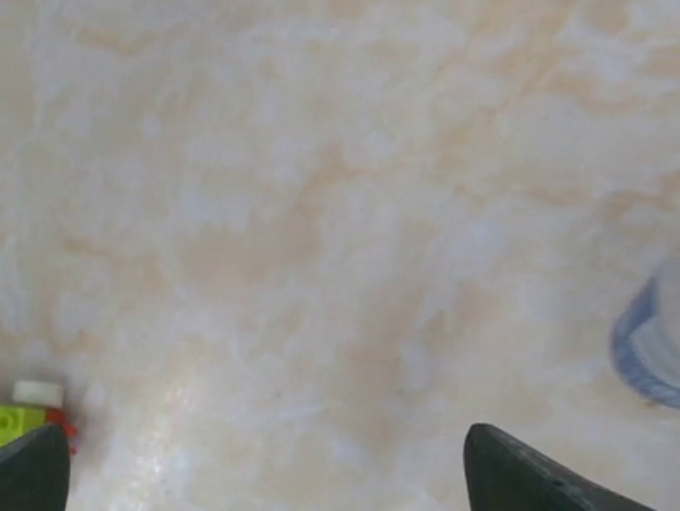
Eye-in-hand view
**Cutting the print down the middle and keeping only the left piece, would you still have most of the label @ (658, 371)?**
No.

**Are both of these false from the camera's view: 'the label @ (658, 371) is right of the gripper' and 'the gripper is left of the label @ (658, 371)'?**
No.

